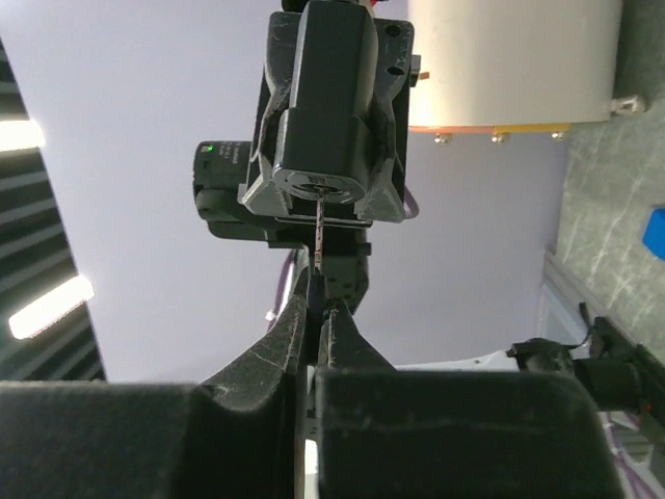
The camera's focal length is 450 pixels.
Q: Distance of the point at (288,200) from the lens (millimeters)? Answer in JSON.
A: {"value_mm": 192}
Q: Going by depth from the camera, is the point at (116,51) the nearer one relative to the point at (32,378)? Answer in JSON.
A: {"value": true}
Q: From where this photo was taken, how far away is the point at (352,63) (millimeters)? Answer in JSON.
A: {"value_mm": 120}
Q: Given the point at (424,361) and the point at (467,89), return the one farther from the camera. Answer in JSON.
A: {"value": "point at (424,361)"}
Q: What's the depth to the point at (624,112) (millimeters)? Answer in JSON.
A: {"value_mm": 496}
